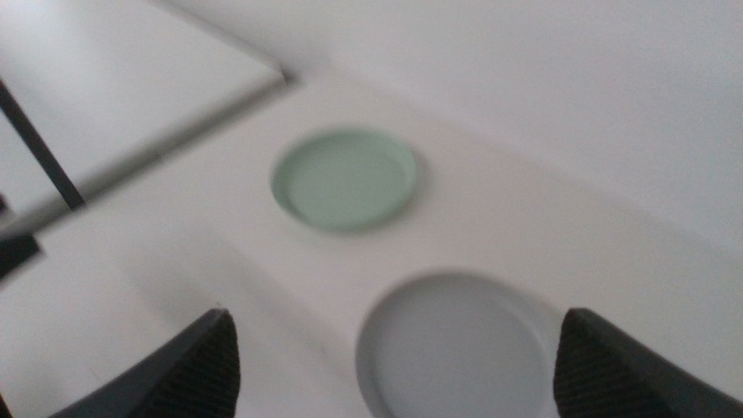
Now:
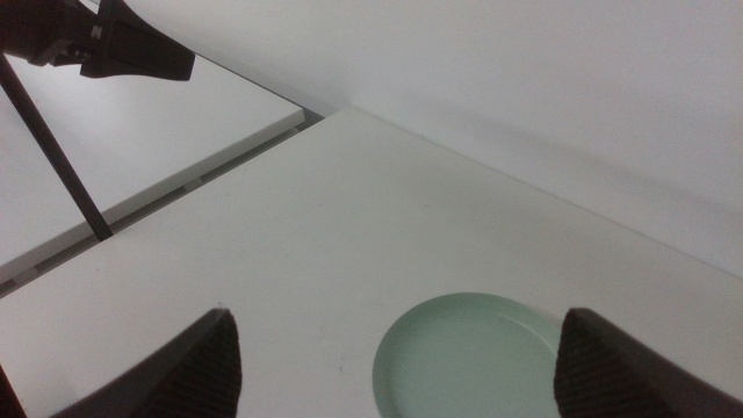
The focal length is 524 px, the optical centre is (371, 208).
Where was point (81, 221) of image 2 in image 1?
[53, 191]
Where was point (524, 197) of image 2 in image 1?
[511, 168]
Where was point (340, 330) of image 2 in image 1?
[324, 304]
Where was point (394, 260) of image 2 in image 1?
[379, 233]
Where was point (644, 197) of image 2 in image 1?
[633, 168]
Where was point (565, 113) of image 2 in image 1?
[555, 81]
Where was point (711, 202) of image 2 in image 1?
[700, 173]
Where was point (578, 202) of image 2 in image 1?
[566, 173]
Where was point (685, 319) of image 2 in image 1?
[671, 291]
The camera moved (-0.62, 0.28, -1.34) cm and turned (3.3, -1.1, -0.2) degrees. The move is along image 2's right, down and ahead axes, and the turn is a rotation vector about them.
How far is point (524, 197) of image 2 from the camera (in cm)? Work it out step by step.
In image 1: (511, 168)
Lens distortion: small
Without the rotation = (511, 168) rotated by (-3.3, 1.1, 0.2) degrees = (522, 199)
Disparity in x = 522 - 524 = -2 px, too small to triangulate
Estimated depth ≈ 67.2 cm
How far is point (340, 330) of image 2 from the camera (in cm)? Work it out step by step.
In image 1: (324, 304)
Lens distortion: small
Without the rotation = (324, 304) rotated by (-3.3, 1.1, 0.2) degrees = (333, 335)
Disparity in x = 333 - 340 = -7 px, too small to triangulate
Estimated depth ≈ 54.5 cm
